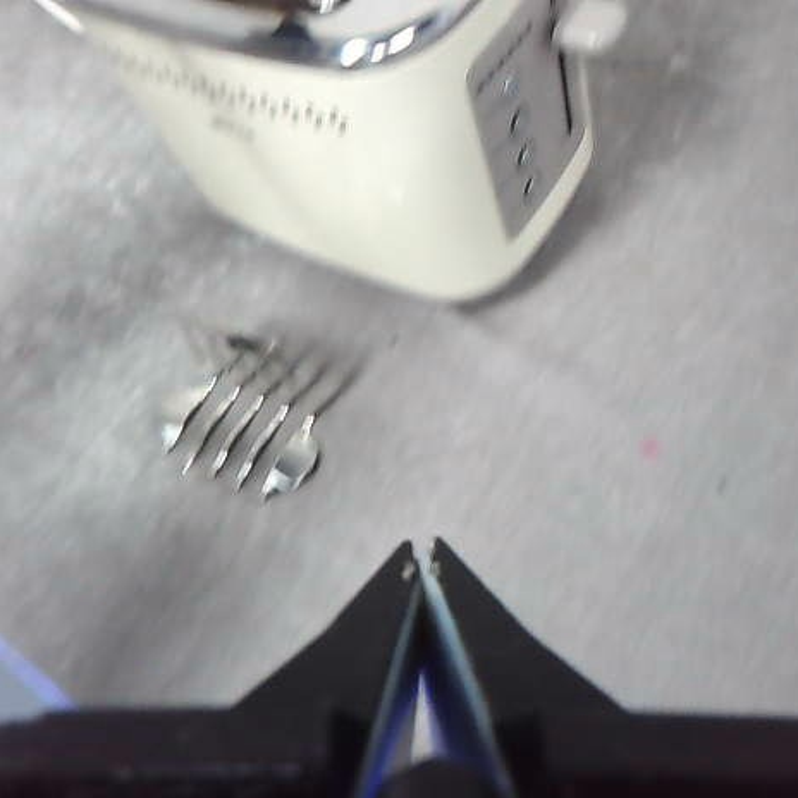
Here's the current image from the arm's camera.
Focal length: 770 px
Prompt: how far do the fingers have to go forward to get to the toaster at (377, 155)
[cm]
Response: around 25.1 cm

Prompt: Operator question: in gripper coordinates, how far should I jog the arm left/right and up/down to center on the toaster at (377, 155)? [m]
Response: 0.020 m left and 0.053 m up

